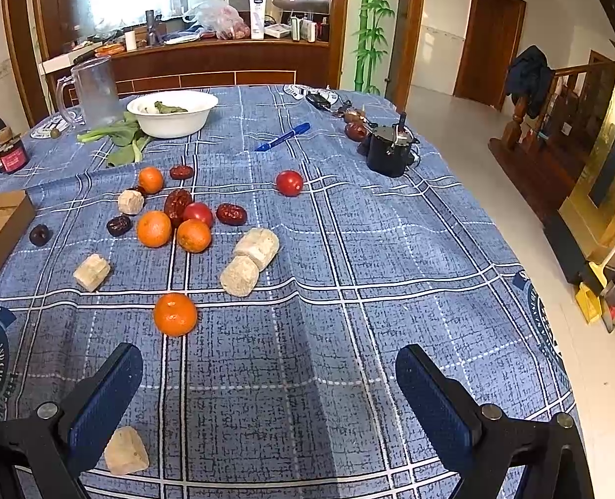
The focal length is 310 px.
The z-distance from the camera to point (496,162) is 2.408 m.
The camera is separated from point (467,311) by 0.245 m.
The estimated depth of point (387,90) from the camera is 1.061 m.
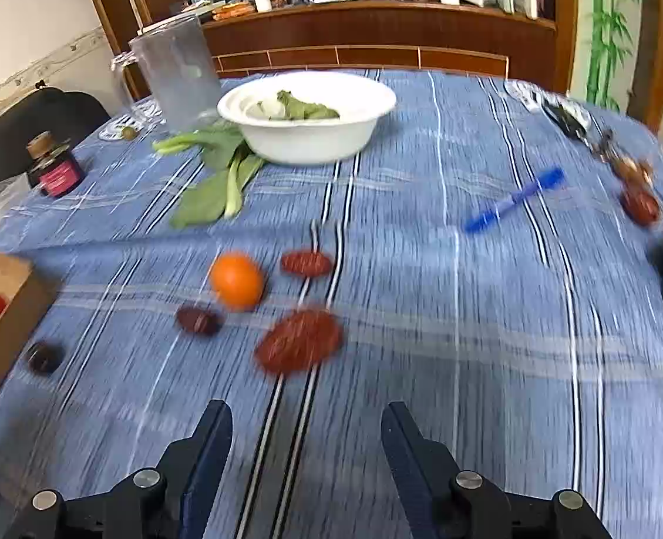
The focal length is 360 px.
The z-distance from the camera to point (130,508) is 0.054 m.
The camera is separated from point (255,441) by 0.152 m.
The estimated depth of point (451,75) from the camera is 0.425 m.
